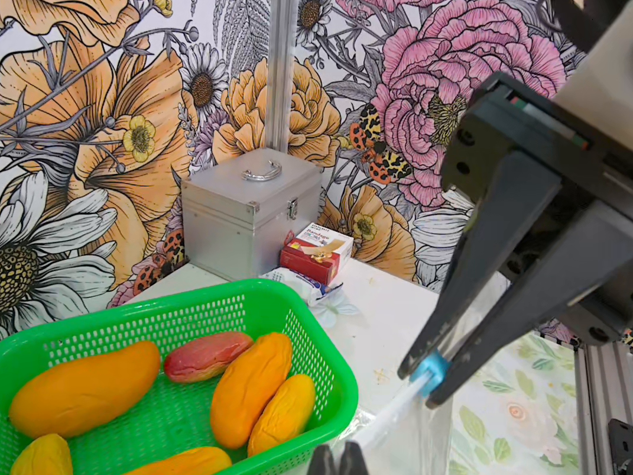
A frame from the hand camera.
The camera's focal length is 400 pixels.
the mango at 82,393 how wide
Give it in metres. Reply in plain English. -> For the mango at 82,393, the width is 0.076 metres.
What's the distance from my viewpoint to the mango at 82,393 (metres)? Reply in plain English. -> The distance from the camera to the mango at 82,393 is 0.446 metres.
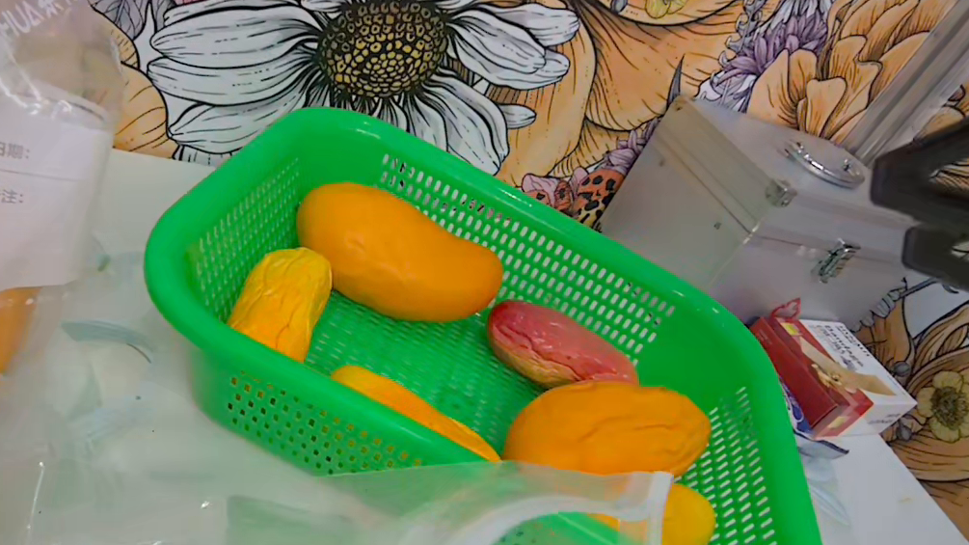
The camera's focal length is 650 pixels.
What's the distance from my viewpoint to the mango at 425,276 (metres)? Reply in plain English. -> The distance from the camera to the mango at 425,276 is 0.449 metres.
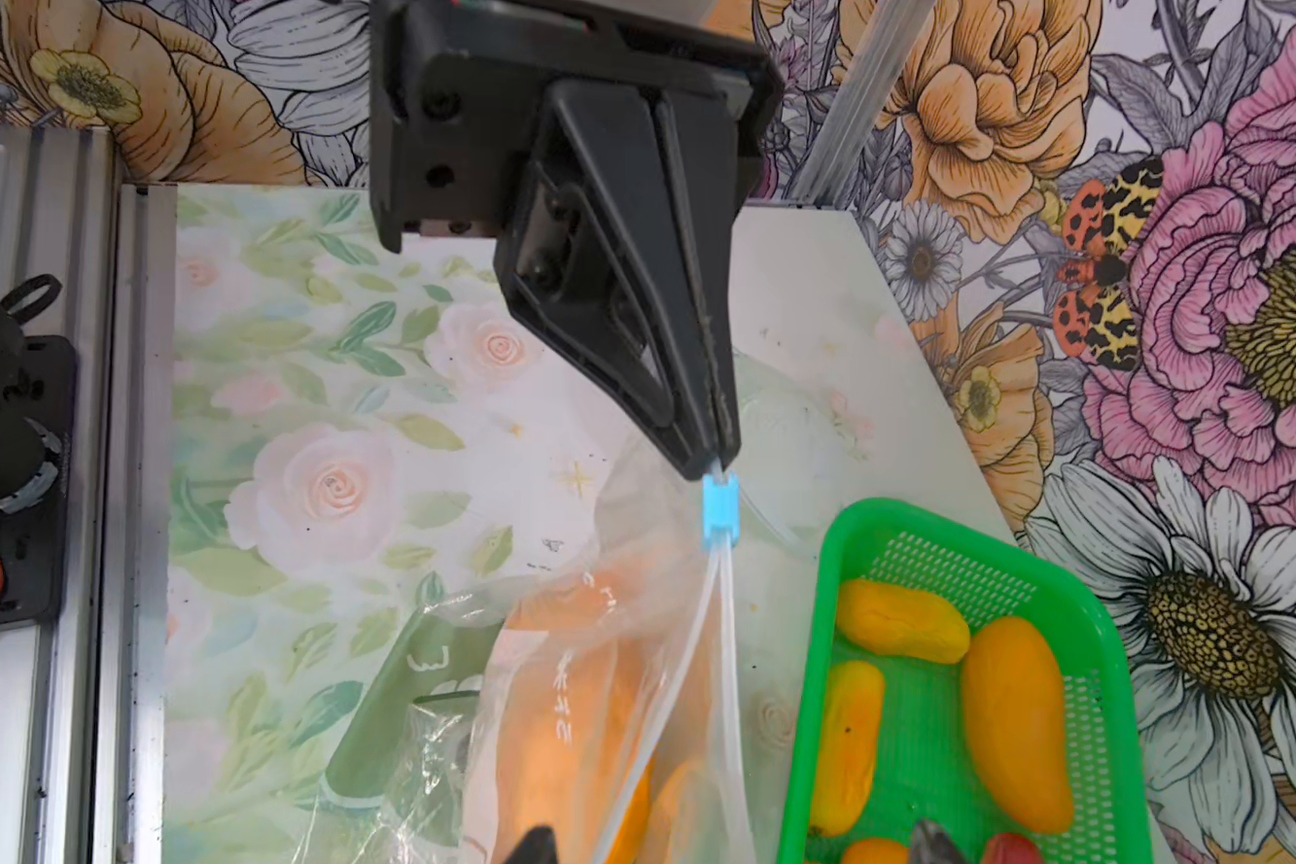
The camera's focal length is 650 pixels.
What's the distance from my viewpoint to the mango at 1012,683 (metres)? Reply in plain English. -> The distance from the camera to the mango at 1012,683 is 0.513 metres.
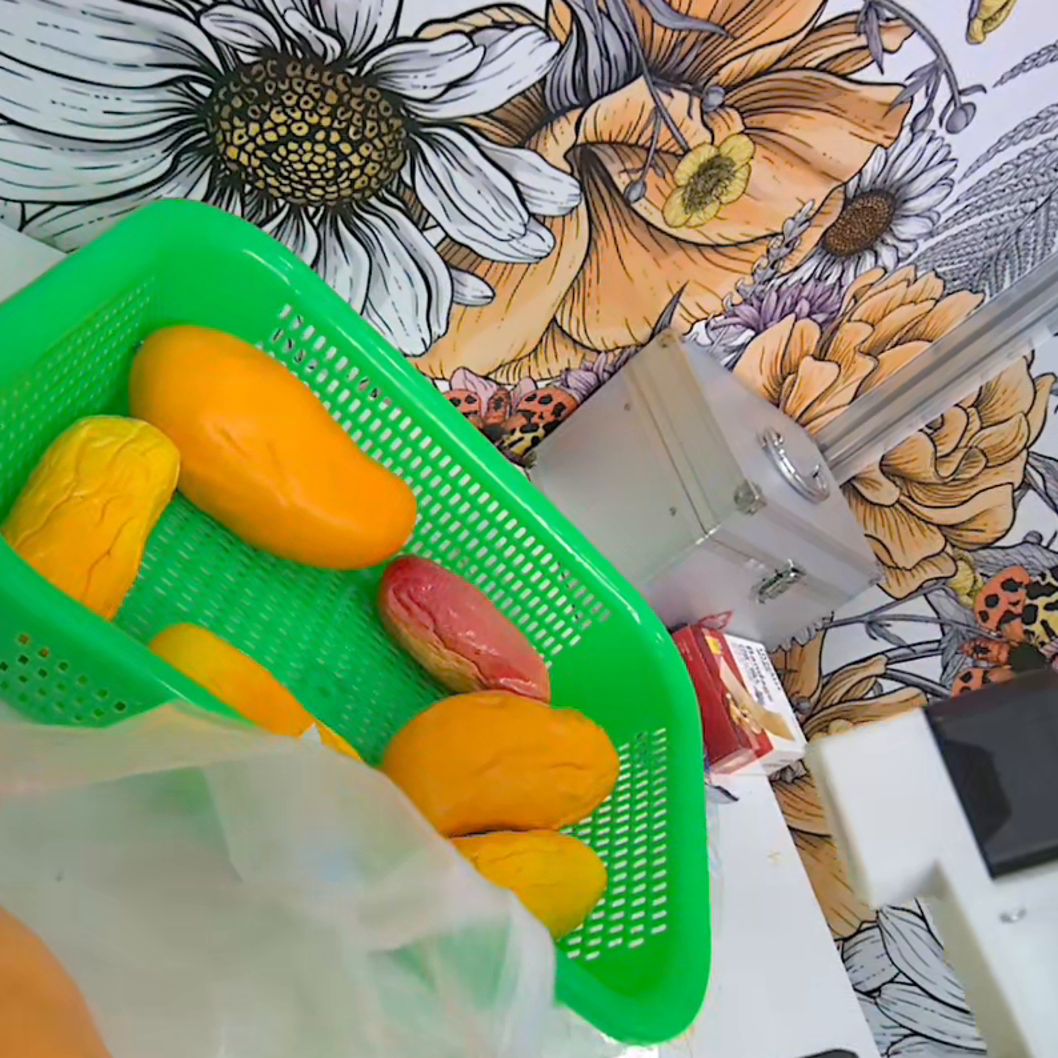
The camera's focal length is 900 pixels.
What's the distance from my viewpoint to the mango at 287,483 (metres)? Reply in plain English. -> The distance from the camera to the mango at 287,483 is 0.429 metres.
